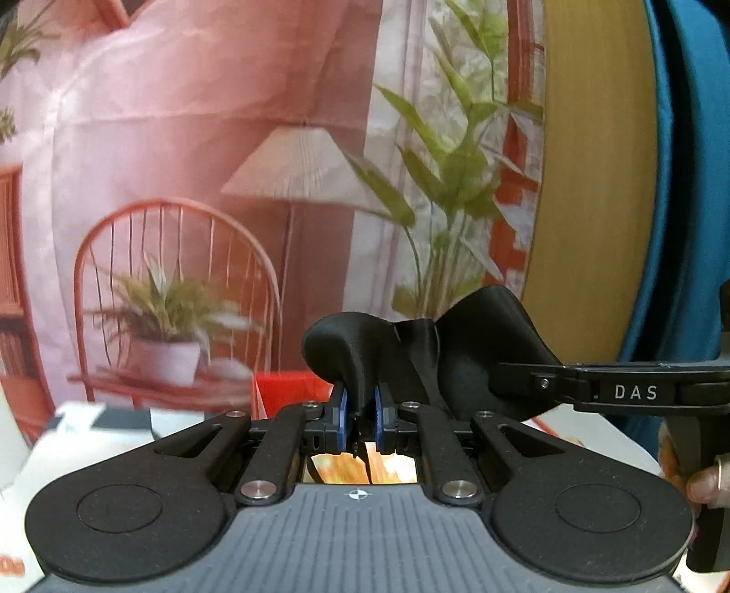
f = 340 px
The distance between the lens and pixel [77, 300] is 0.46m.
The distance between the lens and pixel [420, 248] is 0.59m.
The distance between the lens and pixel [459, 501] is 0.05m.
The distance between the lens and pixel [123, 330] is 0.50m.
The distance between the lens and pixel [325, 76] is 0.45m.
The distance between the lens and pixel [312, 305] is 0.58m.
